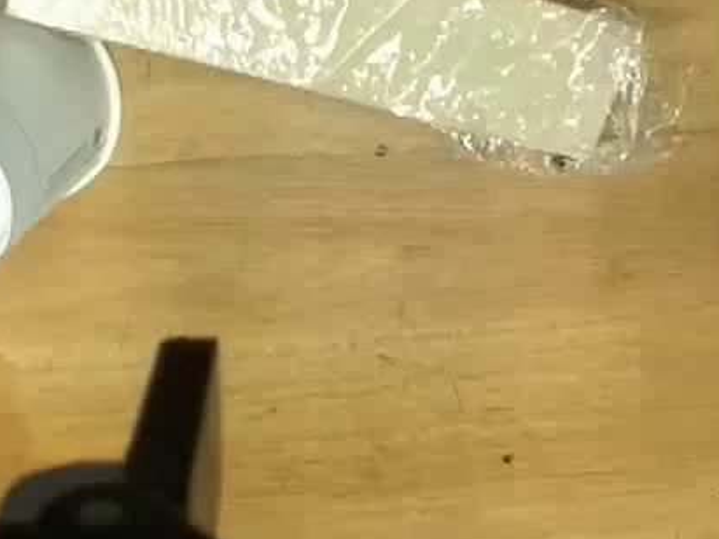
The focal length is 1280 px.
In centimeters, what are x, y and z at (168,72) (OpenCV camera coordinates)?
(-7.1, -7.3, 47.1)

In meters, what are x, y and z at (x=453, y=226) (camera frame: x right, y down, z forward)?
(0.036, -0.017, 0.495)

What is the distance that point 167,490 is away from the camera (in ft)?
0.409

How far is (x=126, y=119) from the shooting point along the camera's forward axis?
0.480 meters

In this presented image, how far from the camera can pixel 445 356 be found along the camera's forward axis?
51.9 cm

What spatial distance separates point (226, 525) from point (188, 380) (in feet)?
1.393

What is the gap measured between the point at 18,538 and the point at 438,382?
0.412 meters

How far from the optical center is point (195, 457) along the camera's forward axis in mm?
128

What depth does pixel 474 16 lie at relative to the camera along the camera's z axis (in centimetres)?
43.8

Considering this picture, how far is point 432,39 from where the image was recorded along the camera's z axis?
439 mm

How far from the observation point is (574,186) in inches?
19.22

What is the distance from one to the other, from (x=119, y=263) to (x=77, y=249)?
17 mm

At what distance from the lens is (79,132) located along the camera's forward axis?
453 mm

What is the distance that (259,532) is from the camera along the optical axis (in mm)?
555

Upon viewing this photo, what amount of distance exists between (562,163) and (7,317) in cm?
22.8

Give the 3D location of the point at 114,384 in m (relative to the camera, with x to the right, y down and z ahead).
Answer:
(-0.101, 0.047, 0.526)
